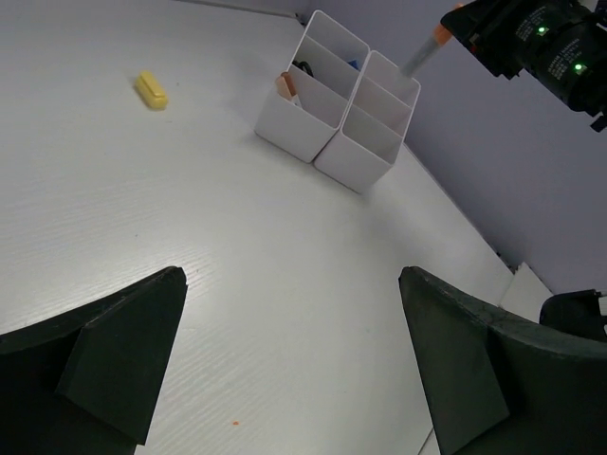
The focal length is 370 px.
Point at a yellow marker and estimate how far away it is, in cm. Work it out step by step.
Location: (153, 94)
Edge pixels: (139, 75), (163, 108)
Size in pixels = √((163 - 139)² + (108 - 75)²) = 41 px
Actual size ≈ 4.5 cm
Distance from the camera = focal length · actual size / size in pixels = 370 · 4.5 / 41 = 40.6 cm
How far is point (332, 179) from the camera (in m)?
0.541
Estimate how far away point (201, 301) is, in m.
0.331
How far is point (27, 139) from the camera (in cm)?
32.7
